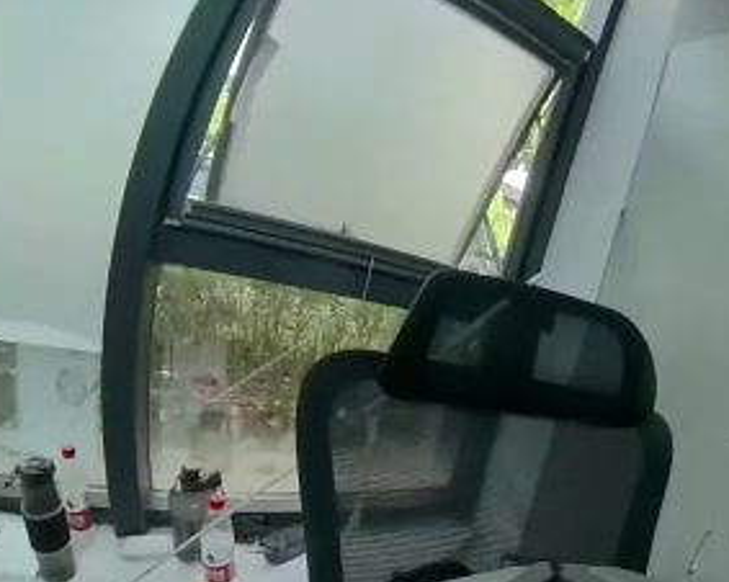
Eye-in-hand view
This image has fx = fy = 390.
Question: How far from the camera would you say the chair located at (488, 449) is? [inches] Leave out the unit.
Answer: 17.2

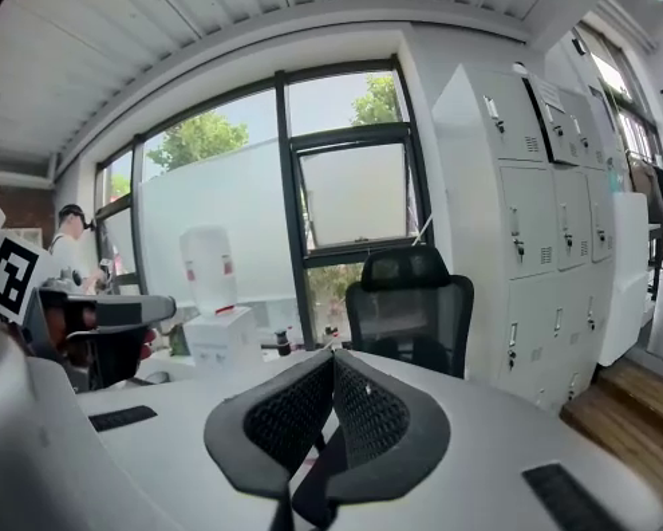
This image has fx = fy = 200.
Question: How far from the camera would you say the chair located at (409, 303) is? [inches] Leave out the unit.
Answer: 30.8

